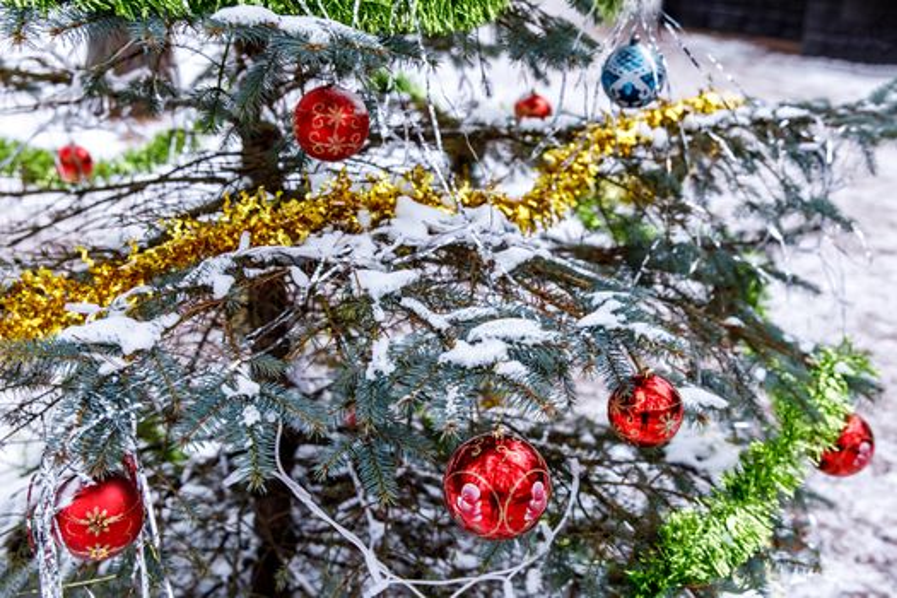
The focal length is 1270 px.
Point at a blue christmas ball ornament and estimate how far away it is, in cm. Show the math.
Position in the image: (634, 76)
Edges: (615, 103), (650, 48)
Apparent size = sqrt((650 - 615)^2 + (103 - 48)^2) = 65 px
Real size: about 7.2 cm
Depth = focal length * real size / apparent size = 1270 * 7.2 / 65 = 140.7 cm
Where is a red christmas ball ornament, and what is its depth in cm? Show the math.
Position in the image: (496, 486)
Edges: (446, 472), (549, 499)
Apparent size = sqrt((549 - 446)^2 + (499 - 472)^2) = 106 px
Real size: about 8.3 cm
Depth = focal length * real size / apparent size = 1270 * 8.3 / 106 = 99.4 cm
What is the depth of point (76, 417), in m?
0.931
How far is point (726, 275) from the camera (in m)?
1.629
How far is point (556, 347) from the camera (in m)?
1.007
